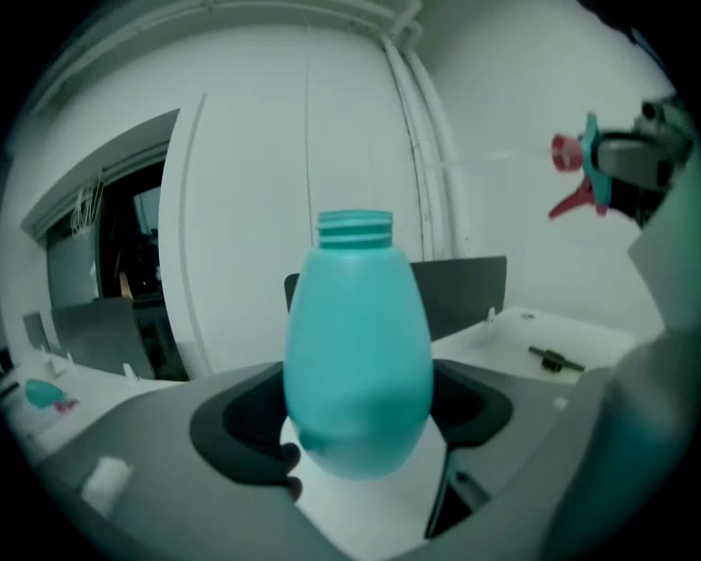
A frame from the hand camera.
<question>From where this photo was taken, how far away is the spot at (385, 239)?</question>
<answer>Maybe 2.7 inches.</answer>
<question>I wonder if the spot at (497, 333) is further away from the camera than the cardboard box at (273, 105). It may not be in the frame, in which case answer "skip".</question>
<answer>skip</answer>
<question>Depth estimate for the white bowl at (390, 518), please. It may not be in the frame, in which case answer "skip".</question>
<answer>skip</answer>
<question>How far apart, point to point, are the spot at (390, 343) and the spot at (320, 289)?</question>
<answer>Straight line: 1.4 inches.</answer>
